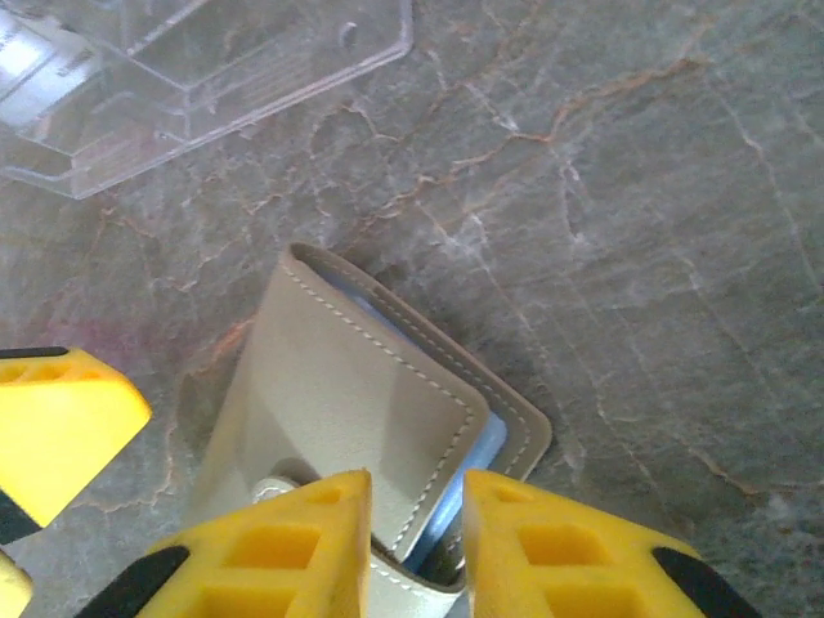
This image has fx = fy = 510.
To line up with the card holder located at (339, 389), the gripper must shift left.
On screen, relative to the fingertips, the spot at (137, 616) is lower.
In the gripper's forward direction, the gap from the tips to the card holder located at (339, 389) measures 0.022 m.
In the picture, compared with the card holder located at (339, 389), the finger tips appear lower.
